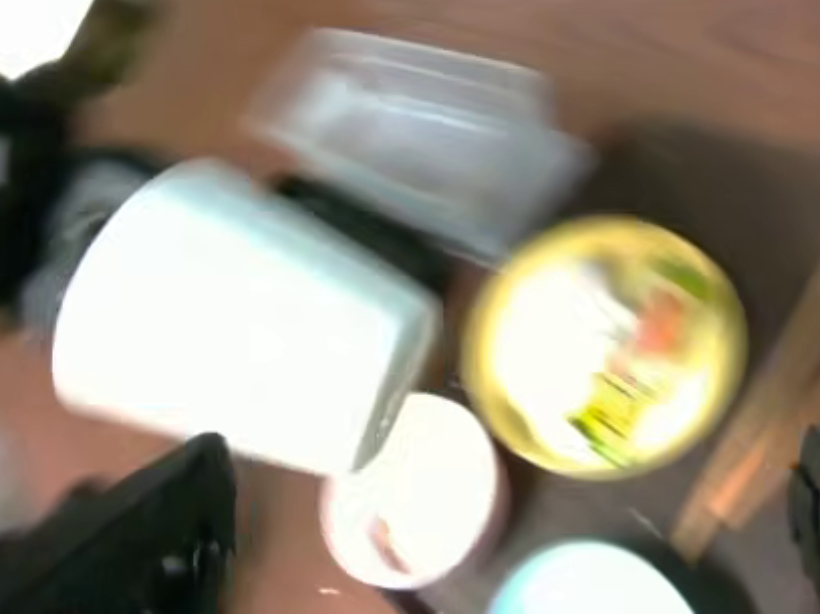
To line up with the pale yellow plate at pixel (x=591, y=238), the gripper must shift right.
Counting only the direction the gripper points, the pale yellow plate is ahead of the jaw tips by 38.1 cm.
